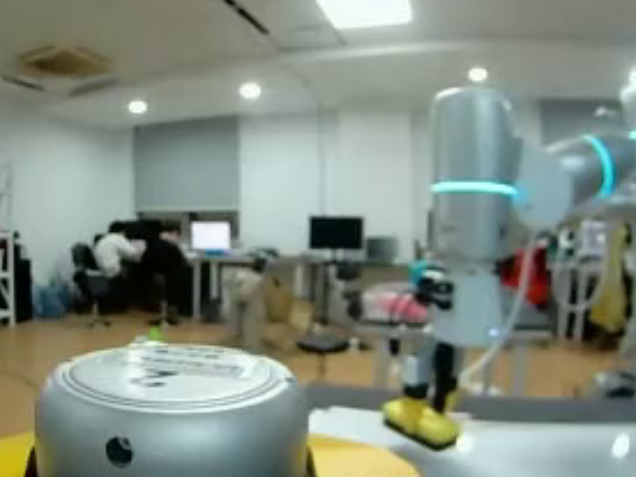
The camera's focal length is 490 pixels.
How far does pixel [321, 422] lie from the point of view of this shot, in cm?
about 70.7 cm

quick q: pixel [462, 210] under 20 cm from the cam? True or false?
false

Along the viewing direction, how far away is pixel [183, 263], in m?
about 5.251 m

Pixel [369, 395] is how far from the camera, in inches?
about 33.6 in

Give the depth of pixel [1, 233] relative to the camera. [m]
about 4.194 m

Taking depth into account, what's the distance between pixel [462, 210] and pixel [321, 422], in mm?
about 383 mm

